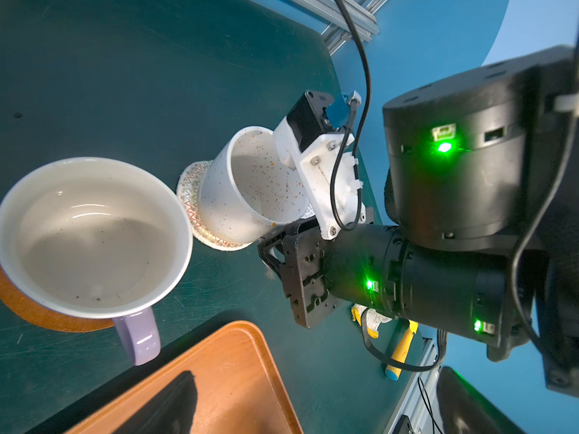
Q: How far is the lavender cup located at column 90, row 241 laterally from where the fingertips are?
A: left 0.181 m
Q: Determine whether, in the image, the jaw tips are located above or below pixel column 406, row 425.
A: above
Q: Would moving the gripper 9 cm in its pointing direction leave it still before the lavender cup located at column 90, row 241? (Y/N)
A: Y
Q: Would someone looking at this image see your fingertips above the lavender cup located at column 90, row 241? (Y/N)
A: N
